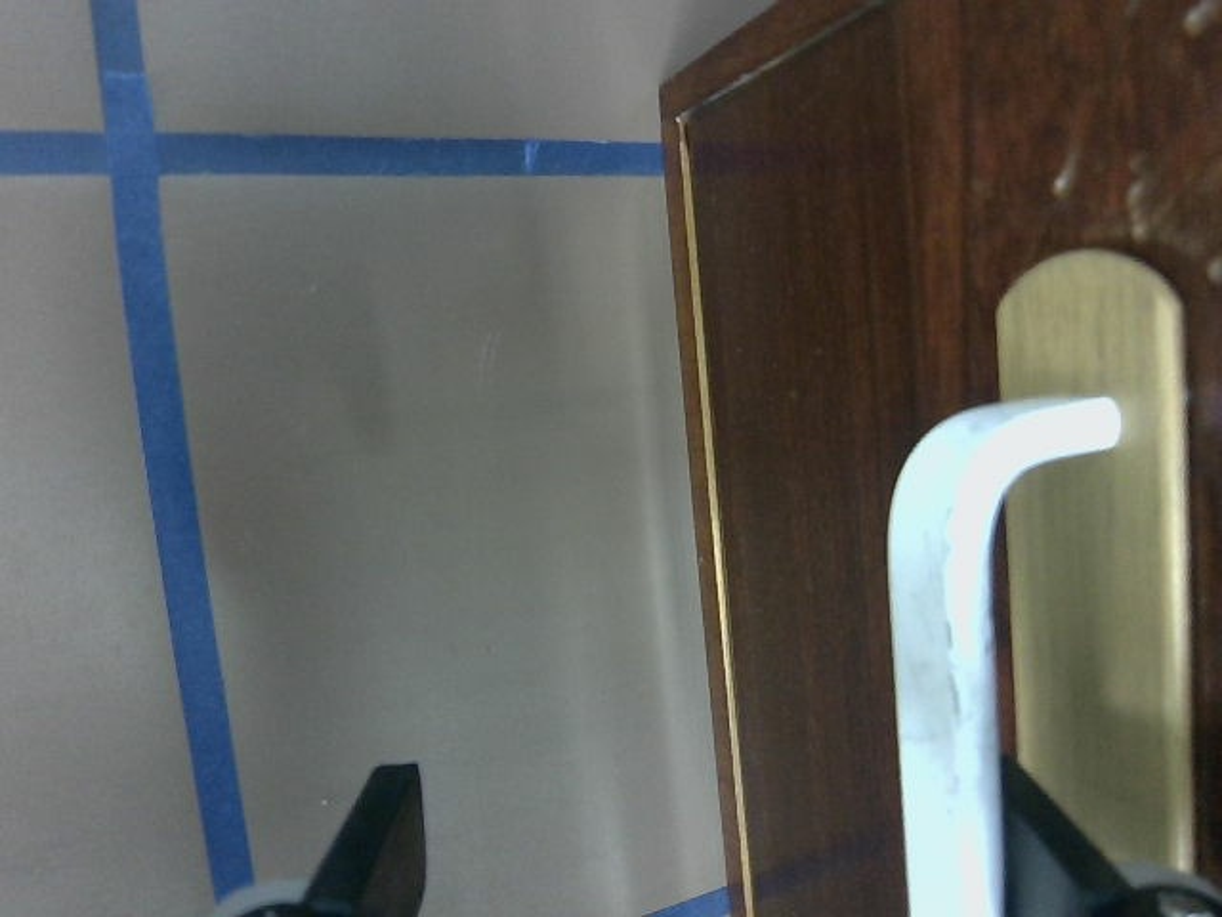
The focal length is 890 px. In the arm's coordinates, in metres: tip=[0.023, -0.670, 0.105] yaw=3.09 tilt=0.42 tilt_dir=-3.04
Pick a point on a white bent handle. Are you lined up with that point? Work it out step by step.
White bent handle: pixel (961, 469)
Spot straight below the gripper: (510, 644)
Gap right in the image ≈ 0.024 m
Gap up in the image ≈ 0.057 m
Image right, in the arm's axes = (cos(yaw), sin(yaw)) = (cos(3.09), sin(3.09)) = (-0.999, 0.052)
Image up, in the arm's axes = (-sin(yaw), cos(yaw)) = (-0.052, -0.999)
Move = gap right · image right + gap up · image up = 0.024 · (-0.999, 0.052) + 0.057 · (-0.052, -0.999) = (-0.027, -0.056) m
Target = tip + move = (0.023, -0.670) + (-0.027, -0.056) = (-0.004, -0.726) m
Length of the move = √((-0.027)² + (-0.056)²) = 0.062 m
Lined up (within 0.02 m)? 0.062 ≥ 0.02, so no
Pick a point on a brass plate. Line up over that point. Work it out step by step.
Brass plate: pixel (1089, 323)
Spot straight below the gripper: (510, 644)
Gap right in the image ≈ 0.049 m
Gap up in the image ≈ 0.079 m
Image right, in the arm's axes = (cos(yaw), sin(yaw)) = (cos(3.09), sin(3.09)) = (-0.999, 0.052)
Image up, in the arm's axes = (-sin(yaw), cos(yaw)) = (-0.052, -0.999)
Move = gap right · image right + gap up · image up = 0.049 · (-0.999, 0.052) + 0.079 · (-0.052, -0.999) = (-0.053, -0.076) m
Target = tip + move = (0.023, -0.670) + (-0.053, -0.076) = (-0.030, -0.746) m
Length of the move = √((-0.053)² + (-0.076)²) = 0.093 m
Lined up before moving (within 0.02 m)? 0.093 ≥ 0.02, so no
